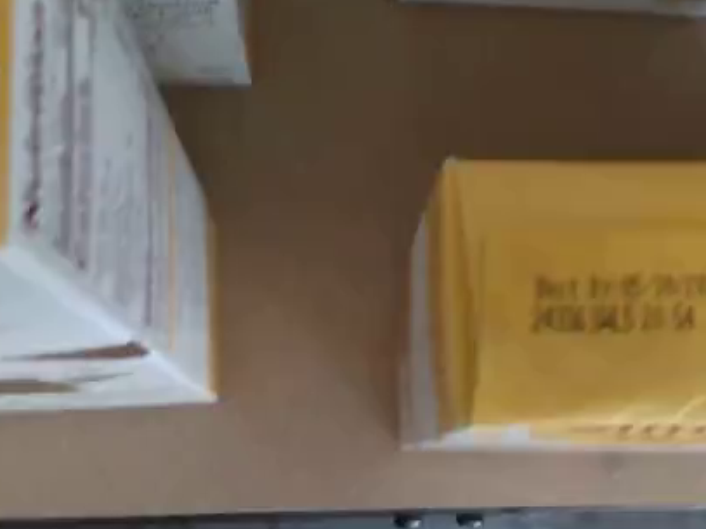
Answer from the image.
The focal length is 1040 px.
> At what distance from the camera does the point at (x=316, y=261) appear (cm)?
30.3 centimeters
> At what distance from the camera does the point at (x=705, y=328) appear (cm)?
16.3 centimeters
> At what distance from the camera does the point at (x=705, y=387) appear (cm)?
16.2 centimeters
